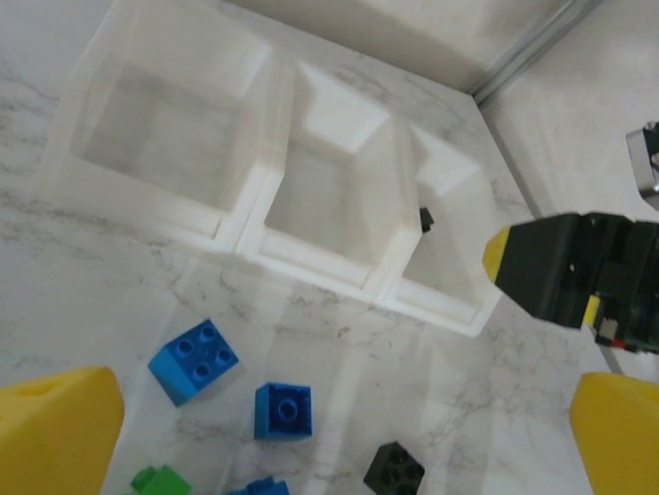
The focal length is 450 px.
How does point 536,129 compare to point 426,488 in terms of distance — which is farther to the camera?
point 536,129

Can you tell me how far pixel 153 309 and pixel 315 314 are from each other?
12.4 centimetres

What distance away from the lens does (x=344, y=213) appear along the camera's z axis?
1.414ft

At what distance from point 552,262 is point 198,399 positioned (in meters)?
0.222

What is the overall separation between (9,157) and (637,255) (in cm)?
36.6

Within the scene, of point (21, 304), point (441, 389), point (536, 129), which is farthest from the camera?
point (536, 129)

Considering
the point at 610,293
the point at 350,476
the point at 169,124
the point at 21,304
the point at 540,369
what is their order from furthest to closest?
the point at 540,369 → the point at 169,124 → the point at 350,476 → the point at 21,304 → the point at 610,293

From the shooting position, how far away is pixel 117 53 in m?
0.320

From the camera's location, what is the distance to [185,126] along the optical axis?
37.9cm

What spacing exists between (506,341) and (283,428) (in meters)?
0.302

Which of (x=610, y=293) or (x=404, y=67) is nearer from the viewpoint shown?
(x=610, y=293)

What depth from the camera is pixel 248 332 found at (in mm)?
320

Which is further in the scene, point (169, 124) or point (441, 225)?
point (441, 225)

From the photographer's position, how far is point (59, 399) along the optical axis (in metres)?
0.078

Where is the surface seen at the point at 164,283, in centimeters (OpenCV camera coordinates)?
(-11.1, 2.4, 30.4)

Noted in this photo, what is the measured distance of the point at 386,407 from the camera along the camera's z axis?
35.3 centimetres

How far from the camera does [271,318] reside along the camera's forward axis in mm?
336

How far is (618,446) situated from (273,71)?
1.110 ft

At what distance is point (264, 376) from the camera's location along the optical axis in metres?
0.310

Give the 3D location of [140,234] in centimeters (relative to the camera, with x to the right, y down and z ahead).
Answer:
(-13.0, -0.9, 31.2)

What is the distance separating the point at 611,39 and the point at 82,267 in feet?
2.414

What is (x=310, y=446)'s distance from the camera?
0.994 ft

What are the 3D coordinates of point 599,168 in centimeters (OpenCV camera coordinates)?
(39.7, -11.7, 64.6)
